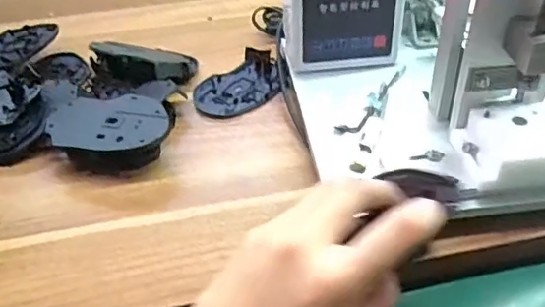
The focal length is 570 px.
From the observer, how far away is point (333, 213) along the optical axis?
284mm

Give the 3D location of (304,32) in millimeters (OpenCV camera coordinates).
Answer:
(30, -115, 543)

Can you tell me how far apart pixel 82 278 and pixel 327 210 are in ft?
0.713

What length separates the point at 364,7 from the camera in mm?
535

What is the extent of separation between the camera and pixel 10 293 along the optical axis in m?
0.407

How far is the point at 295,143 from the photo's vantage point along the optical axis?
52.2 centimetres

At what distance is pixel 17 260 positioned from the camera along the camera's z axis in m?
0.432

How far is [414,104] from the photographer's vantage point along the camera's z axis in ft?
1.714

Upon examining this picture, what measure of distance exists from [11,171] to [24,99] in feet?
0.246

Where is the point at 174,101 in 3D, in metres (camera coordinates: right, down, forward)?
(-0.098, -0.052, 0.571)

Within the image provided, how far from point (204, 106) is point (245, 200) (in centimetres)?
13.7

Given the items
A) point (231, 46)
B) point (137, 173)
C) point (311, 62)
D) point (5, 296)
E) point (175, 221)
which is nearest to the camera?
point (5, 296)

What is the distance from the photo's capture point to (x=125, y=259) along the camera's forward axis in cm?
42.3

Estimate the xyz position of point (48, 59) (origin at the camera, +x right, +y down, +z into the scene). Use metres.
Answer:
(-0.252, -0.106, 0.640)

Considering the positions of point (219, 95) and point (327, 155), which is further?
point (219, 95)

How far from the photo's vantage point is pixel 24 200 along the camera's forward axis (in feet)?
1.567

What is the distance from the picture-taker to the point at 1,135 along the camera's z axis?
519mm

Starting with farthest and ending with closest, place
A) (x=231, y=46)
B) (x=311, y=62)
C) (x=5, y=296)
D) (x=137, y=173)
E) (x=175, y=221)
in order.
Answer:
1. (x=231, y=46)
2. (x=311, y=62)
3. (x=137, y=173)
4. (x=175, y=221)
5. (x=5, y=296)

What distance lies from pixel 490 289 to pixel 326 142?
17.2cm

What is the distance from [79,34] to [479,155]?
0.481m

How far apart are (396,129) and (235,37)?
0.953ft

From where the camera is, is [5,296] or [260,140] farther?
[260,140]

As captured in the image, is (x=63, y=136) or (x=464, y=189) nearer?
(x=464, y=189)
